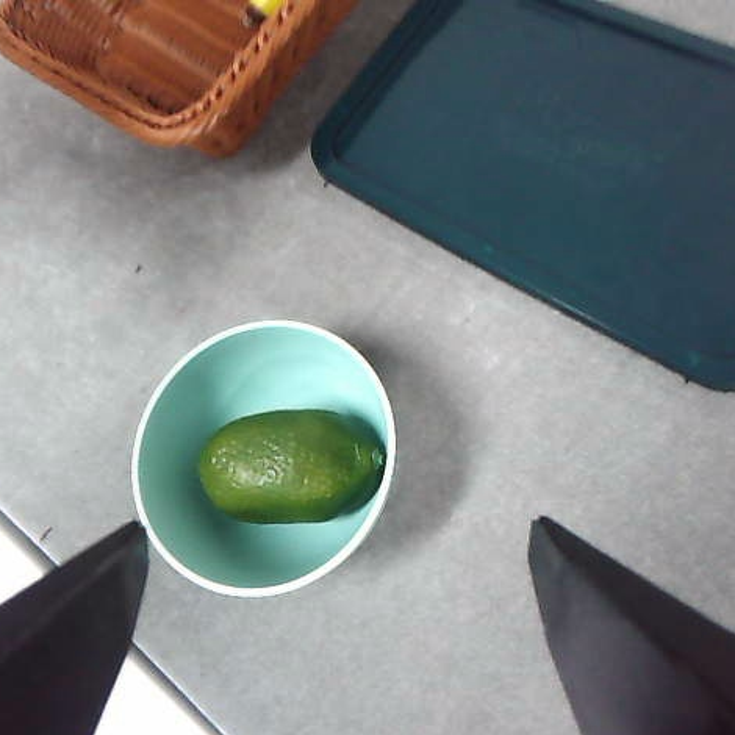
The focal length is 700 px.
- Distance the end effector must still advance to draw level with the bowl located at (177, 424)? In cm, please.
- 19.7 cm
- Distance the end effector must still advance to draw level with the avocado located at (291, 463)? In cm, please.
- 16.2 cm
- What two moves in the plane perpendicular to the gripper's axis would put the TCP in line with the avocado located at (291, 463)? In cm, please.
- left: 2.0 cm; down: 7.3 cm
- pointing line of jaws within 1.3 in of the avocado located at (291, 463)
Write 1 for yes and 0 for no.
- 0
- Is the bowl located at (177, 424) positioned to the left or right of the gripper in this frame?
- left
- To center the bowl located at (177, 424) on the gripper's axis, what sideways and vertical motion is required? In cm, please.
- left: 7.6 cm; down: 7.1 cm
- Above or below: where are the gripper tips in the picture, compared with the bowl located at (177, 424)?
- below
